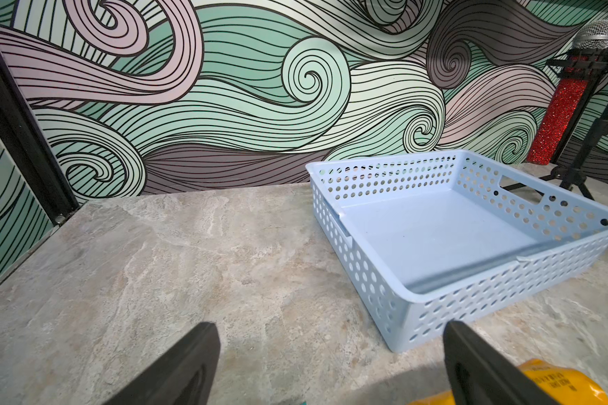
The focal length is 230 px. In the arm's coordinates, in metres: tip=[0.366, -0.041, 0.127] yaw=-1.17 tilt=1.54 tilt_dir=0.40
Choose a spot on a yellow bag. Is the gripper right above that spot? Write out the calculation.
Yellow bag: at (567, 385)
Going straight down, the gripper lands: below the image
Error right in the image ≈ 0.158 m
Error up in the image ≈ 0.021 m
Image right, in the arm's axes = (cos(yaw), sin(yaw)) = (cos(-1.17), sin(-1.17)) = (0.390, -0.921)
Image up, in the arm's axes = (-sin(yaw), cos(yaw)) = (0.921, 0.390)
Move = error right × image right + error up × image up = 0.158 × (0.390, -0.921) + 0.021 × (0.921, 0.390) = (0.081, -0.137) m
Target = tip + move = (0.366, -0.041) + (0.081, -0.137) = (0.447, -0.178) m
Length of the move = √(0.081² + (-0.137)²) = 0.159 m
Lined up (within 0.02 m)? 0.159 ≥ 0.02, so no
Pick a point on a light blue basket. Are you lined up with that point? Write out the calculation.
Light blue basket: at (444, 246)
Going straight down, the gripper lands: below the image
Error right in the image ≈ 0.170 m
Error up in the image ≈ 0.211 m
Image right, in the arm's axes = (cos(yaw), sin(yaw)) = (cos(-1.17), sin(-1.17)) = (0.390, -0.921)
Image up, in the arm's axes = (-sin(yaw), cos(yaw)) = (0.921, 0.390)
Move = error right × image right + error up × image up = 0.170 × (0.390, -0.921) + 0.211 × (0.921, 0.390) = (0.261, -0.074) m
Target = tip + move = (0.366, -0.041) + (0.261, -0.074) = (0.627, -0.115) m
Length of the move = √(0.261² + (-0.074)²) = 0.271 m
Lined up (within 0.02 m)? 0.271 ≥ 0.02, so no
